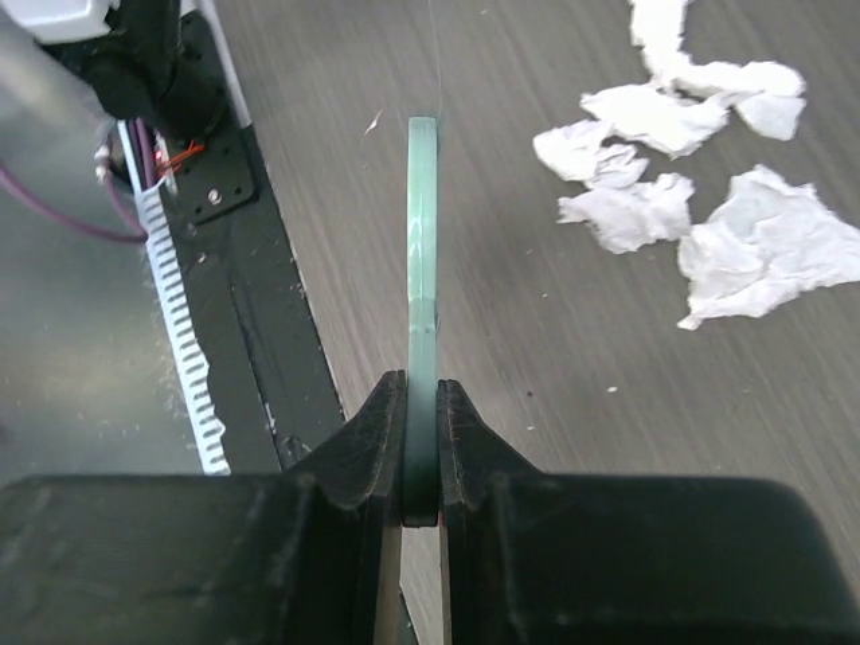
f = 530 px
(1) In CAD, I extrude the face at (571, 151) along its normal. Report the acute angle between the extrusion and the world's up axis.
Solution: 11 degrees
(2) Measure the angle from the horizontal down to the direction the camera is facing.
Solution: 75 degrees
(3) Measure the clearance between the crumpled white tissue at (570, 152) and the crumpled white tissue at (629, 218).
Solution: 1.1 cm
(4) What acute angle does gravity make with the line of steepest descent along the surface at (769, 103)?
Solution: 64 degrees
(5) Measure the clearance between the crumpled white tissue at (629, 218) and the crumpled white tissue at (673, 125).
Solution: 1.4 cm
